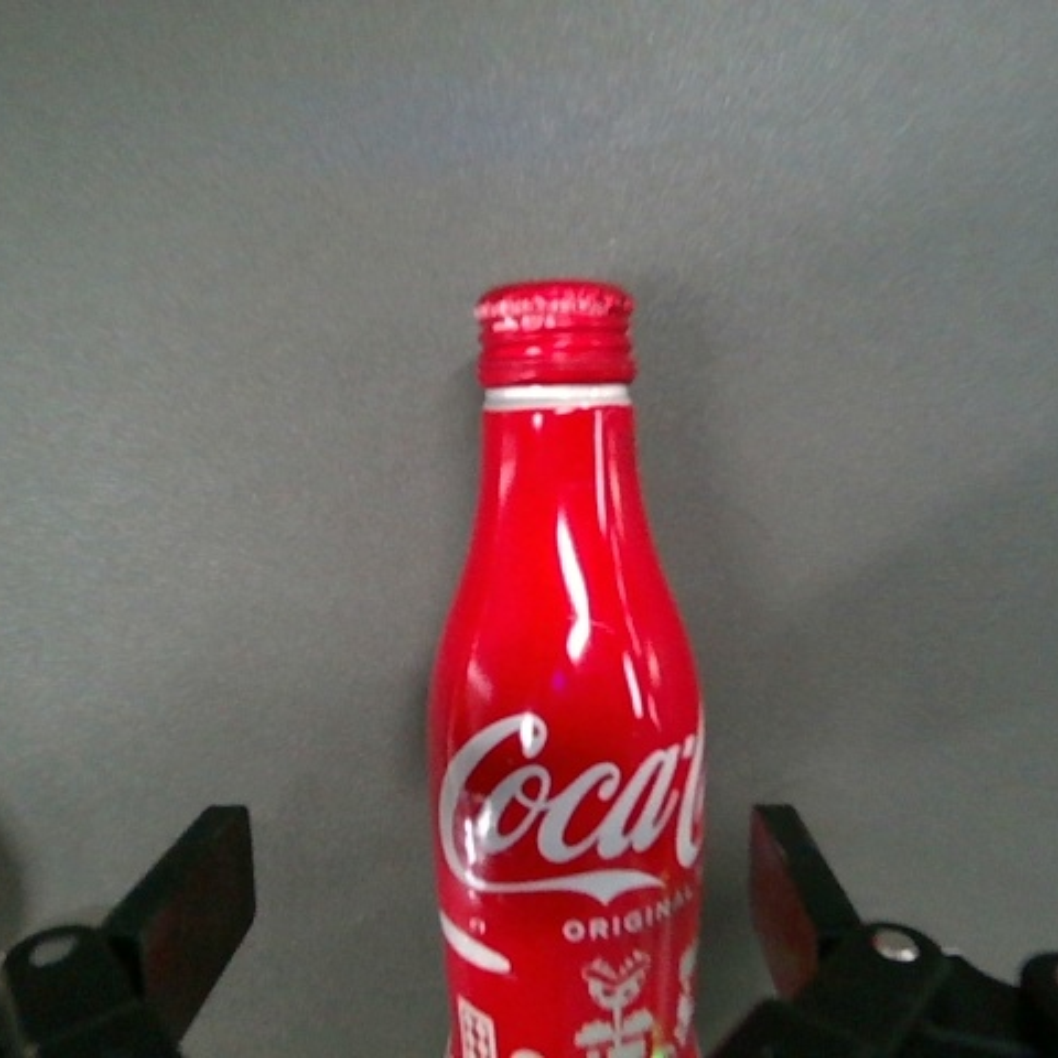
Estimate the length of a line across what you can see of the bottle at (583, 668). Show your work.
Actual span ≈ 4.6 cm
Edges: (435, 668), (693, 668)
Span in pixels = 693 - 435 = 258 px
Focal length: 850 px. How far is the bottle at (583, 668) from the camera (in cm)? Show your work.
Distance from the camera = focal length × actual span / span in pixels = 850 × 4.6 / 258 = 15.2 cm
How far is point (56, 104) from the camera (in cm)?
17.3
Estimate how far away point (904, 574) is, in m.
0.184
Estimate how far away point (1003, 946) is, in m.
0.195
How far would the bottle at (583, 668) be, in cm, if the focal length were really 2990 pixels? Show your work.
Distance from the camera = focal length × actual span / span in pixels = 2990 × 4.6 / 258 = 53.3 cm
